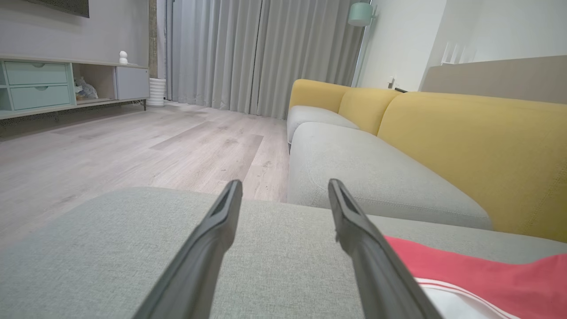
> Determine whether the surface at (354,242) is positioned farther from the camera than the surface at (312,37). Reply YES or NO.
NO.
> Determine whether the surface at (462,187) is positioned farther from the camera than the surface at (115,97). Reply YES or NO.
NO.
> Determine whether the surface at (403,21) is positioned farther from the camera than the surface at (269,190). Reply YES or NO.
YES.
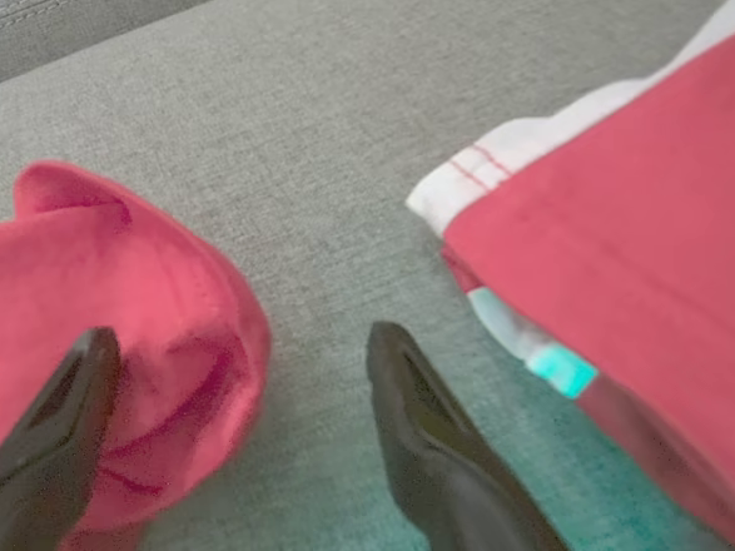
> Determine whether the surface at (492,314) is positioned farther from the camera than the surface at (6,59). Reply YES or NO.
NO.
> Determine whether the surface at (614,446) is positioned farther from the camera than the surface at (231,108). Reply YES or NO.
NO.
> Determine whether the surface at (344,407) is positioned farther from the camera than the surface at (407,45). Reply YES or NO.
NO.
